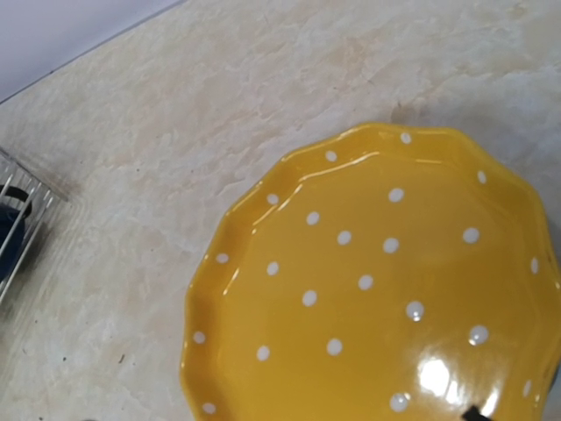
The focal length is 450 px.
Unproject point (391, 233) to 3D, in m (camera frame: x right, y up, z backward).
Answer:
(0.056, -0.011, -0.212)

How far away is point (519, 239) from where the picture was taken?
0.174m

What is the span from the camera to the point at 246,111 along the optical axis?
0.364 meters

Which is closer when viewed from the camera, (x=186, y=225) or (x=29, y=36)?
(x=186, y=225)

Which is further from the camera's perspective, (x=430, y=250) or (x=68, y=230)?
(x=68, y=230)

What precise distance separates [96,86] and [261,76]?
0.861 ft

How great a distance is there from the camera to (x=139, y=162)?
0.412m

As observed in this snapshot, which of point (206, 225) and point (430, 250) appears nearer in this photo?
point (430, 250)

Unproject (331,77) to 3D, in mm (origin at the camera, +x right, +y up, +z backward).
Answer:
(42, 102, -332)

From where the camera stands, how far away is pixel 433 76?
28.7cm

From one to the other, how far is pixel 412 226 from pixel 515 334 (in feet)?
0.226

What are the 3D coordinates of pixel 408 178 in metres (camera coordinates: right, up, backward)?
(0.066, 0.016, -0.218)

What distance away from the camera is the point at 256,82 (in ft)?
1.224

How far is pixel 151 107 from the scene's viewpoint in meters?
0.440

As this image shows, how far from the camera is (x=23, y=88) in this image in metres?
0.711

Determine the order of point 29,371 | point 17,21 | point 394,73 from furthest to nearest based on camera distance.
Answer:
point 17,21, point 29,371, point 394,73

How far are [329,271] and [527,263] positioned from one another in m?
0.095

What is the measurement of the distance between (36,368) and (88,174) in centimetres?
20.3

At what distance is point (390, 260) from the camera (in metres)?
0.206

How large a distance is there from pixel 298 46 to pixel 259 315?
23.5 centimetres

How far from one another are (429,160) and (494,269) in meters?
0.064

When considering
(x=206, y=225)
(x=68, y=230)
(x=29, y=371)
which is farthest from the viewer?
(x=68, y=230)

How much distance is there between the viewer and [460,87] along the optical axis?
274mm
